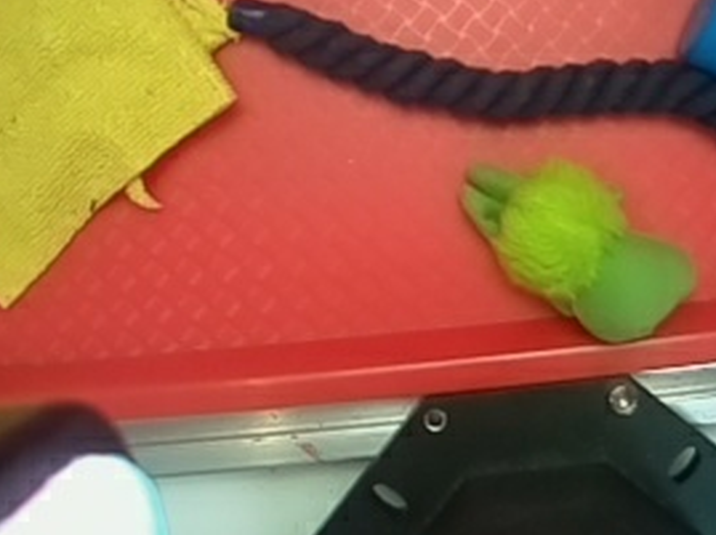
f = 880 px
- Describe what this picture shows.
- A red textured tray holds a yellow cloth, a dark twisted rope and a fuzzy green toy, with part of a blue object at the upper right edge and black gripper hardware at the bottom.
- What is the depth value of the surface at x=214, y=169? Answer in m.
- About 0.286 m.
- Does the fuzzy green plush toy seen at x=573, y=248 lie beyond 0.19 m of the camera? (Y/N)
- Y
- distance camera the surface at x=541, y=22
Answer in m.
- 0.276 m or so.
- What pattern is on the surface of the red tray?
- a raised crisscross diamond pattern
